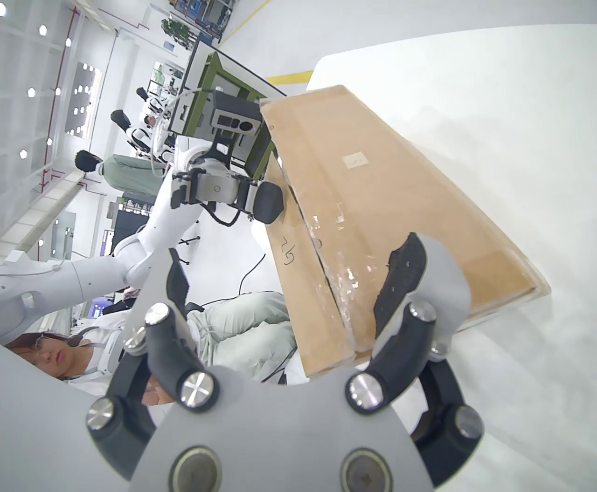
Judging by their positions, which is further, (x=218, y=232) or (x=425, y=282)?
(x=218, y=232)

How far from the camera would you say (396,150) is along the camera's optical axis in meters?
0.196

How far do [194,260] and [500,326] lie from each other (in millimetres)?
3550

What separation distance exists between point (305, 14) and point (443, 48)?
2.652 meters

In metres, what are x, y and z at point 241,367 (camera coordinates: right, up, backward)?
(-0.187, -0.514, -0.868)

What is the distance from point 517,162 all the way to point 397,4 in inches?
68.88

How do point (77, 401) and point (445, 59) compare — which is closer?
point (77, 401)

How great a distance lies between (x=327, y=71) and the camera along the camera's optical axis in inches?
23.14

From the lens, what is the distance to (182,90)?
1671 mm

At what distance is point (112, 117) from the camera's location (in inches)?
104.17

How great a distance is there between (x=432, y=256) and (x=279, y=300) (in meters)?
0.966

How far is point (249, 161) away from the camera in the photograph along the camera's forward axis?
2.070 meters

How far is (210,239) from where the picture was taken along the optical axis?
119.87 inches

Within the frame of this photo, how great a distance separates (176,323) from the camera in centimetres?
7.8

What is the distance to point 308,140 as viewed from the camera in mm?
223

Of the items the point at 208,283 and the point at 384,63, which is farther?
the point at 208,283

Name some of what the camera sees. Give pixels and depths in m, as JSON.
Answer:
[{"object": "small pale sticker", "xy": [354, 160], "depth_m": 0.199}]

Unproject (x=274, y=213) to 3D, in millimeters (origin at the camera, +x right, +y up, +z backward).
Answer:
(-20, 33, -308)
